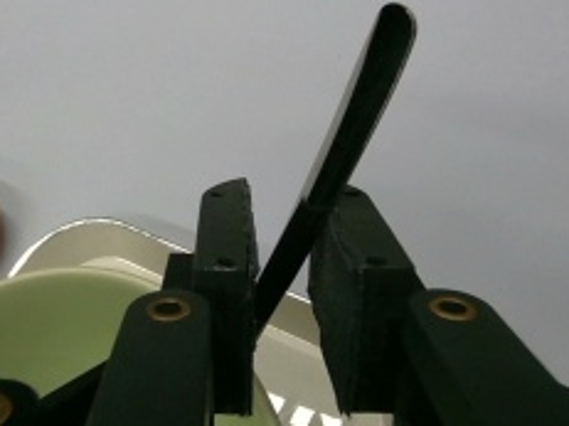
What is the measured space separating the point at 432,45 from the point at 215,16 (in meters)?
0.12

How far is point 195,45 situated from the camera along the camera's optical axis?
274 millimetres

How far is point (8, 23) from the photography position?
31.3cm

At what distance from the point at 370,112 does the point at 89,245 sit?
159 millimetres

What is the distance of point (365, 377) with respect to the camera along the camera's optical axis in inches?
3.13

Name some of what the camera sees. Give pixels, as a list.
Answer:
- dark handle (343, 144)

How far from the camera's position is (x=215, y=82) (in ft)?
0.84

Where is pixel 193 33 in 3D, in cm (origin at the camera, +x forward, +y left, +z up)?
(28.0, 4.9, 9.7)

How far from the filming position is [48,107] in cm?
26.6

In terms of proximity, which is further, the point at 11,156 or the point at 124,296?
the point at 11,156

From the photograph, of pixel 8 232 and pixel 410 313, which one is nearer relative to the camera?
pixel 410 313

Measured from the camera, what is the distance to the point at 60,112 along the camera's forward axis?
0.861 ft

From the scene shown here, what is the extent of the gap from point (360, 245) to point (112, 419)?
0.143 ft

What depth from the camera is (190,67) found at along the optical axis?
0.869 ft

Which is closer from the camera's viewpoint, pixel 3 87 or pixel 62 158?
pixel 62 158

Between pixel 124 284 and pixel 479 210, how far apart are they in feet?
0.43

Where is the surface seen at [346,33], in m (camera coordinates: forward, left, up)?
(0.261, -0.029, 0.088)

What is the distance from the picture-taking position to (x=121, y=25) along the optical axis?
0.29 m
